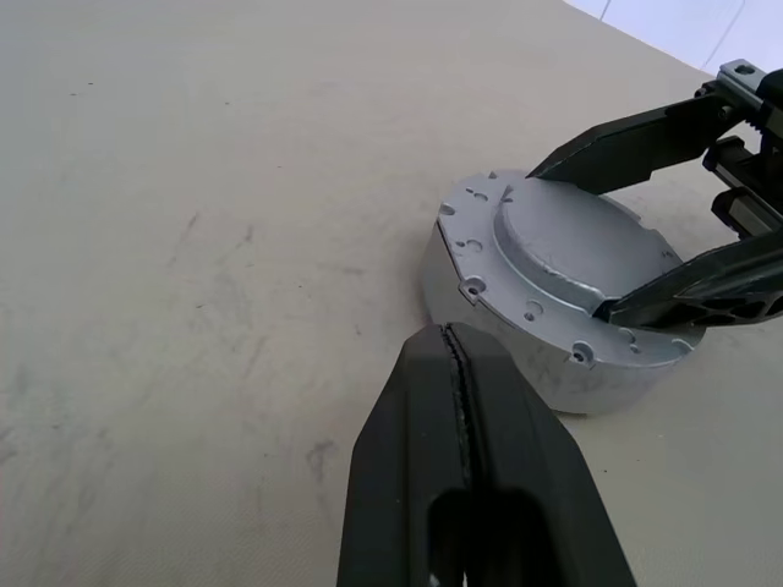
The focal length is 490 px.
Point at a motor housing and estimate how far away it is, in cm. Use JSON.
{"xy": [556, 312], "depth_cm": 13.9}
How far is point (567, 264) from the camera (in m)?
0.143
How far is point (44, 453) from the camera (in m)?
0.113
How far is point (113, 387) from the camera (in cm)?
12.9
